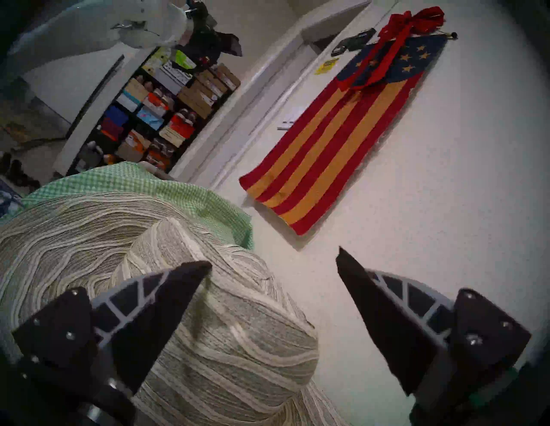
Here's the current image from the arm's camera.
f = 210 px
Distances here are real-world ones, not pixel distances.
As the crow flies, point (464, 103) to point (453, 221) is 26.5 centimeters.
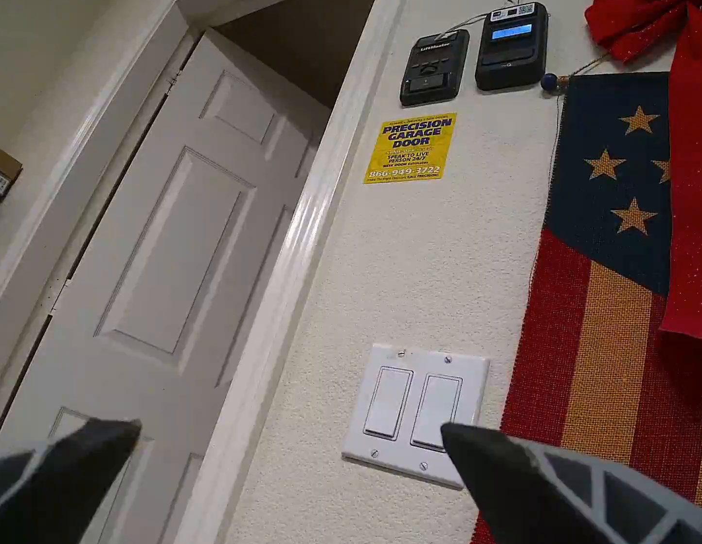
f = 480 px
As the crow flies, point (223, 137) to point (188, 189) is 21.0 centimeters.
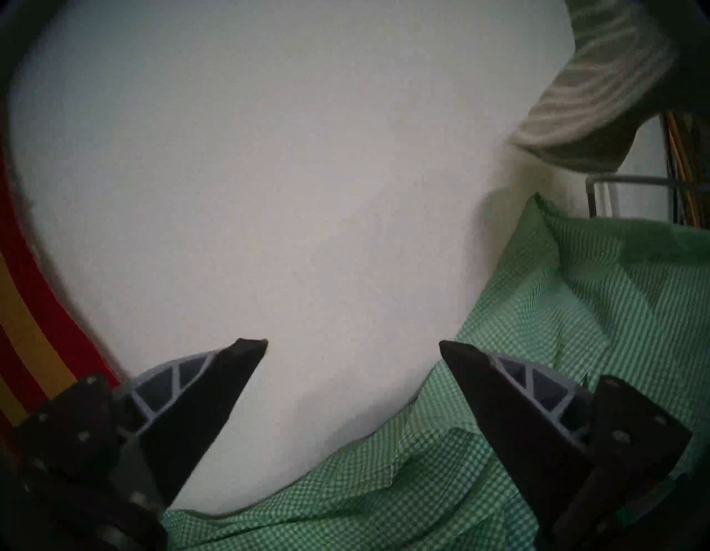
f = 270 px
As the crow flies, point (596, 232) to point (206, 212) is 45.4 centimeters.
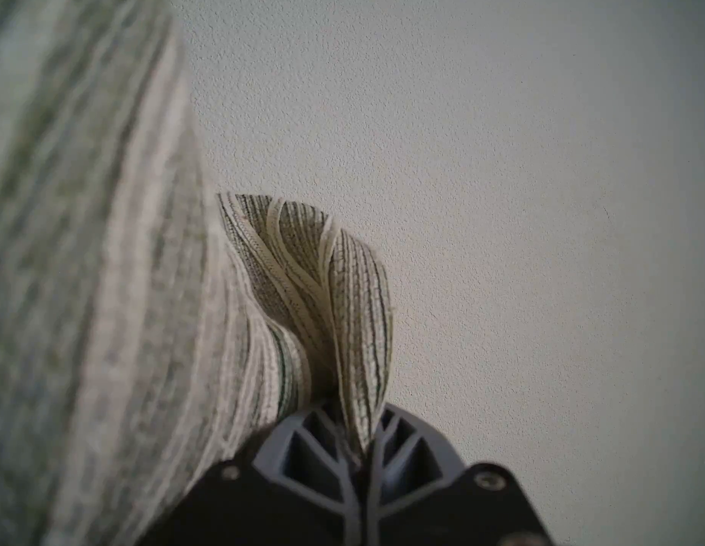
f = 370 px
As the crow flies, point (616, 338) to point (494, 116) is 42.3 centimeters.
